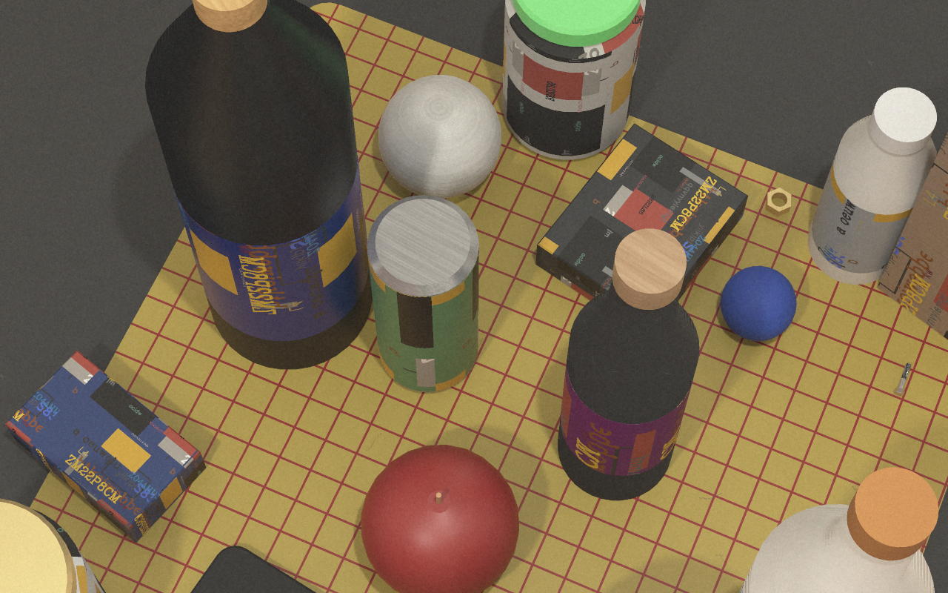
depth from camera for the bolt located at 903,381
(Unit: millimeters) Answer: 1057 millimetres.
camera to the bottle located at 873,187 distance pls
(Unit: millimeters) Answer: 989 millimetres.
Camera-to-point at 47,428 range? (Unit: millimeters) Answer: 1022 millimetres.
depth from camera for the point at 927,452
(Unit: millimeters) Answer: 1046 millimetres.
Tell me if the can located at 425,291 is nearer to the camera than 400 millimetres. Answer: No.
